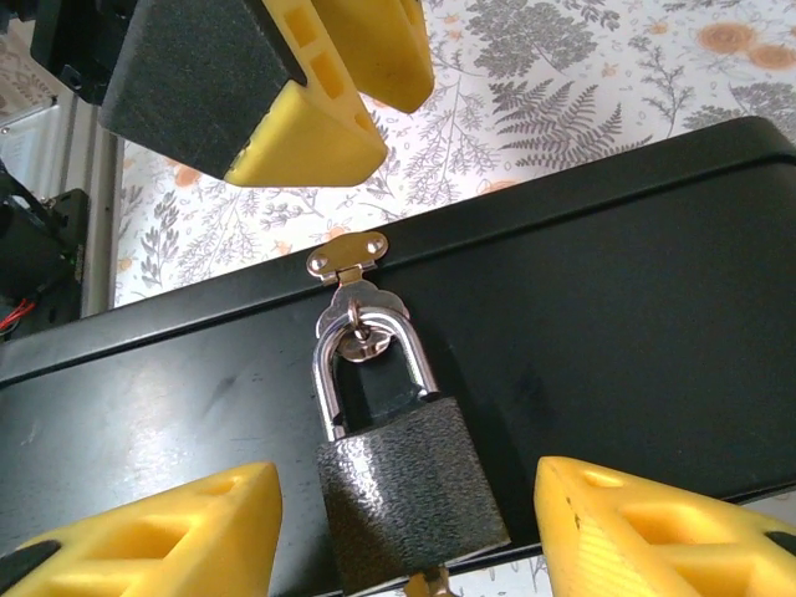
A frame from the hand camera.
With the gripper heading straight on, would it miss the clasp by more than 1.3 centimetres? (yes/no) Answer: yes
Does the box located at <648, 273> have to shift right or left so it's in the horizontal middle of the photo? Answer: left
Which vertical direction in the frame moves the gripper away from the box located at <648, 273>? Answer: down
